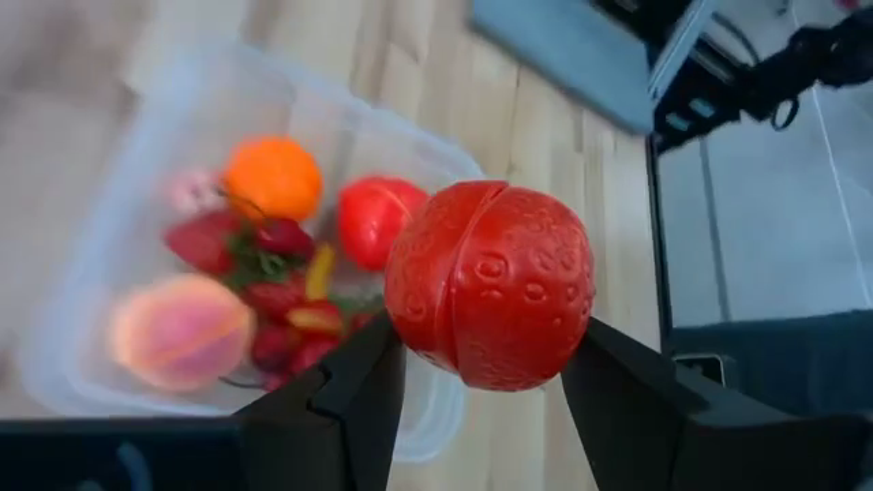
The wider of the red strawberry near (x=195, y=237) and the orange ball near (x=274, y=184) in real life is the orange ball.
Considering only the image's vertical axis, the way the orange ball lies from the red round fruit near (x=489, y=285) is up.
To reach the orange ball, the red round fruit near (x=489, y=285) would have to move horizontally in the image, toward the left.
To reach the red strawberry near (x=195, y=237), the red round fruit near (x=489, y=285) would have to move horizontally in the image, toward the left.
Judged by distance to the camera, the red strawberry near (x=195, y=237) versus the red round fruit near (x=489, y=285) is farther.
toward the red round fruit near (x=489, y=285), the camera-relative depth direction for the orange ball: closer
